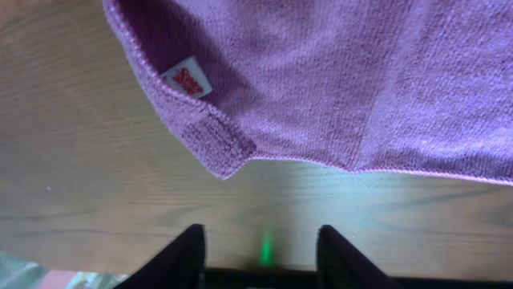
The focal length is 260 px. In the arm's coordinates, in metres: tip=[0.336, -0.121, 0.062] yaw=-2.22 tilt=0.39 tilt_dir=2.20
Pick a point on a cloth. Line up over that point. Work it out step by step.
Cloth: at (362, 84)
Spot straight below the gripper: (272, 113)
Gap right in the image ≈ 0.041 m
Gap up in the image ≈ 0.024 m
Image right, in the arm's axes = (cos(yaw), sin(yaw)) = (cos(-2.22), sin(-2.22)) = (-0.605, -0.797)
Image up, in the arm's axes = (-sin(yaw), cos(yaw)) = (0.797, -0.605)
Move = gap right · image right + gap up · image up = 0.041 · (-0.605, -0.797) + 0.024 · (0.797, -0.605) = (-0.006, -0.047) m
Goal = tip + move = (0.336, -0.121) + (-0.006, -0.047) = (0.330, -0.168) m
Length of the move = √((-0.006)² + (-0.047)²) = 0.047 m
Lined up before the move (within 0.02 m)? 0.047 ≥ 0.02, so no
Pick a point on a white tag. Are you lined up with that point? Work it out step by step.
White tag: at (186, 77)
Spot straight below the gripper: (272, 113)
Gap right in the image ≈ -0.042 m
Gap up in the image ≈ 0.022 m
Image right, in the arm's axes = (cos(yaw), sin(yaw)) = (cos(-2.22), sin(-2.22)) = (-0.605, -0.797)
Image up, in the arm's axes = (-sin(yaw), cos(yaw)) = (0.797, -0.605)
Move = gap right · image right + gap up · image up = -0.042 · (-0.605, -0.797) + 0.022 · (0.797, -0.605) = (0.043, 0.020) m
Goal = tip + move = (0.336, -0.121) + (0.043, 0.020) = (0.379, -0.101) m
Length of the move = √(0.043² + 0.020²) = 0.047 m
Lined up (within 0.02 m)? 0.047 ≥ 0.02, so no
